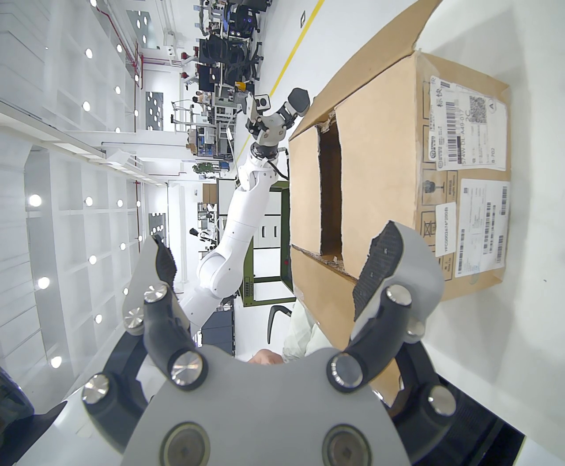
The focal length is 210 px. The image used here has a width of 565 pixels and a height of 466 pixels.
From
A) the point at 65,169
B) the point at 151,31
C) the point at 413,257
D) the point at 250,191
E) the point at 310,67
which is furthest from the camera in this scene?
the point at 151,31

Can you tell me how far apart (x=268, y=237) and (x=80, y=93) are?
5.108m

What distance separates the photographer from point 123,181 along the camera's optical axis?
6095 mm

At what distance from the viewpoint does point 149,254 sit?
98 mm

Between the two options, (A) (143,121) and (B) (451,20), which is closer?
(B) (451,20)

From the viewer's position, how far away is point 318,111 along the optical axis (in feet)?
1.051

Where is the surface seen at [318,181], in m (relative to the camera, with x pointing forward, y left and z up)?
(0.346, -0.072, 0.071)

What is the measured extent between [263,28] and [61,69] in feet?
12.277

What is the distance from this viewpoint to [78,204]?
171.91 inches

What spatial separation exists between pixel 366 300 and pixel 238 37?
501.3cm

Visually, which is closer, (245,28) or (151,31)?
(245,28)

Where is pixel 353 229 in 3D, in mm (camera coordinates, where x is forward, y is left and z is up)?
(273, -104, -6)

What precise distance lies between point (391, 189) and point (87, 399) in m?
0.244

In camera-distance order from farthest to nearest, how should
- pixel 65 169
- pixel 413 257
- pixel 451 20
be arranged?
pixel 65 169 → pixel 451 20 → pixel 413 257

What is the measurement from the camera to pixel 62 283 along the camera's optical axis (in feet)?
12.613

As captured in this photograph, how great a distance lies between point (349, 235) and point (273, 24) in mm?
3953

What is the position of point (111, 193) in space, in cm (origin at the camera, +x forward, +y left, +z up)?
(552.4, 436.7, 82.5)

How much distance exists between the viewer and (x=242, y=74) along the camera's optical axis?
3893 mm

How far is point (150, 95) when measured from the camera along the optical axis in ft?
19.630

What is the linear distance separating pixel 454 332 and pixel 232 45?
498.3 centimetres

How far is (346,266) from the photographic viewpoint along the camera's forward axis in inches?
11.57

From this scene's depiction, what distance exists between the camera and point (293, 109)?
0.453m
